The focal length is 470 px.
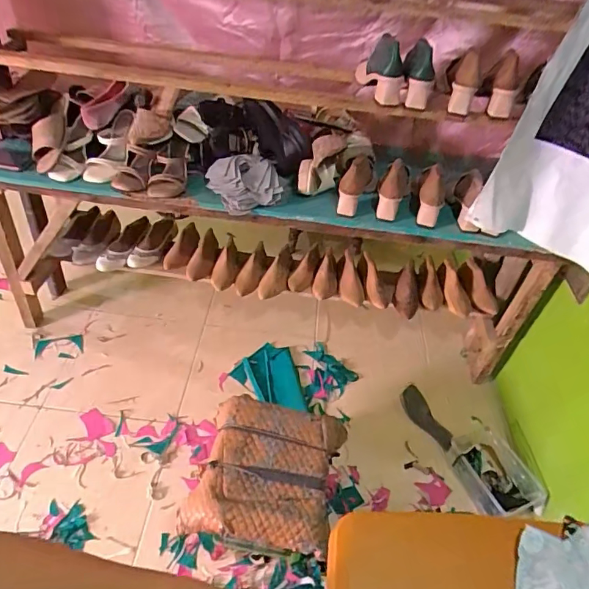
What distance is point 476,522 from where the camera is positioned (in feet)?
1.82

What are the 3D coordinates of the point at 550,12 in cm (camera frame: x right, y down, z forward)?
(69.2, -76.3, 126.9)

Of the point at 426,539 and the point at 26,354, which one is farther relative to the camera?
the point at 26,354

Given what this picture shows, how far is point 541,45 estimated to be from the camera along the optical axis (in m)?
1.33

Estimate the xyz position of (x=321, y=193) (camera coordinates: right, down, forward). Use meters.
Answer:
(0.072, -0.273, 1.273)

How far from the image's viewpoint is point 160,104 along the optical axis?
1.30 metres

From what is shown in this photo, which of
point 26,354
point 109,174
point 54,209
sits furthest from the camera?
point 26,354

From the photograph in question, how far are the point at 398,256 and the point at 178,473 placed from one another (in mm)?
1308

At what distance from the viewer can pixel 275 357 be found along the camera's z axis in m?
1.65

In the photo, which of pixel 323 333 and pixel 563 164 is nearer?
pixel 563 164

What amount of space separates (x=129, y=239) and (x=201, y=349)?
0.45 m

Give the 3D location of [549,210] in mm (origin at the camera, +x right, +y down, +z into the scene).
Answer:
(654, -215, 1203)

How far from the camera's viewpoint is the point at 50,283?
1725mm

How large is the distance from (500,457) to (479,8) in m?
1.28

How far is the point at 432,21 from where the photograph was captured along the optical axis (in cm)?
132.1

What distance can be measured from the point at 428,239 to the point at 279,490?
28.01 inches

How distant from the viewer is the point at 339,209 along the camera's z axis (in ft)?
3.93

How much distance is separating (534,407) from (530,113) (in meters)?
0.84

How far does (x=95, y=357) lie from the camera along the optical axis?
1582 millimetres

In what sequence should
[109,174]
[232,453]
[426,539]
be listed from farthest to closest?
[109,174] > [232,453] > [426,539]

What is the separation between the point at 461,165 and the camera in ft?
4.83

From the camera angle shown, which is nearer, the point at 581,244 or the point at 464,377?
the point at 581,244

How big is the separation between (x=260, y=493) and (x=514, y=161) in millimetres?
950
